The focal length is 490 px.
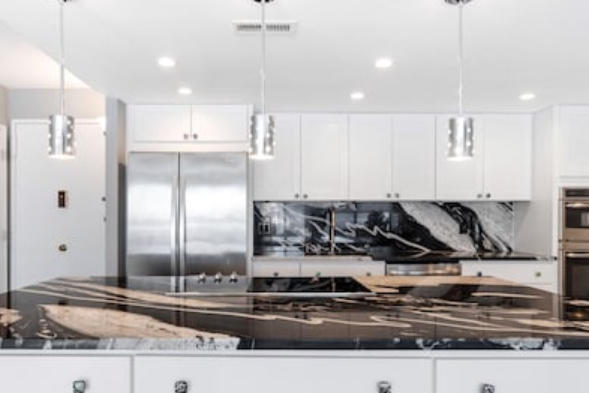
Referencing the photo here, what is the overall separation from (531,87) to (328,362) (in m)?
3.21

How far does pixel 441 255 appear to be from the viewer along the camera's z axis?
15.1 feet

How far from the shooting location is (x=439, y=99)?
166 inches

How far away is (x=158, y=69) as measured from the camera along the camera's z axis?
328 cm

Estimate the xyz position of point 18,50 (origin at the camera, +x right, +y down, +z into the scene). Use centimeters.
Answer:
(-207, -109, 372)

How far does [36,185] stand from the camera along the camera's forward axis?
15.5 ft

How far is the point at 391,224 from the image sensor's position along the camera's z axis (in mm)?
4941

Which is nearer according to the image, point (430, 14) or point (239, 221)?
point (430, 14)

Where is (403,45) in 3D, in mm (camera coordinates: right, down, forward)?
(617, -848, 2894)

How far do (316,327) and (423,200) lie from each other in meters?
3.37

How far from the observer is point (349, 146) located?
4603 mm

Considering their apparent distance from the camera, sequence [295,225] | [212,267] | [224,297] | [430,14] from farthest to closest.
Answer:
[295,225] > [212,267] > [430,14] > [224,297]

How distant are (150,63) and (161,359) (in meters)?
2.25

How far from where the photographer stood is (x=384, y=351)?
1397 millimetres

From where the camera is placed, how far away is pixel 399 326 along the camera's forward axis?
1480 millimetres

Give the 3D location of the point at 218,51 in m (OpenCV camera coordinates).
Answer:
(-0.45, -0.84, 2.95)

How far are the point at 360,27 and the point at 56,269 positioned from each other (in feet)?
12.3

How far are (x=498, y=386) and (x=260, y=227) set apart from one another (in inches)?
142

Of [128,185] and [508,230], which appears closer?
[128,185]

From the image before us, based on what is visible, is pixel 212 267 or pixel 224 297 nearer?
pixel 224 297

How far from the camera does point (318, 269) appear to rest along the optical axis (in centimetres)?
427

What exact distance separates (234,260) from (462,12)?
245 centimetres

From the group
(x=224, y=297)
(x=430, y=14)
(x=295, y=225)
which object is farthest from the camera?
(x=295, y=225)
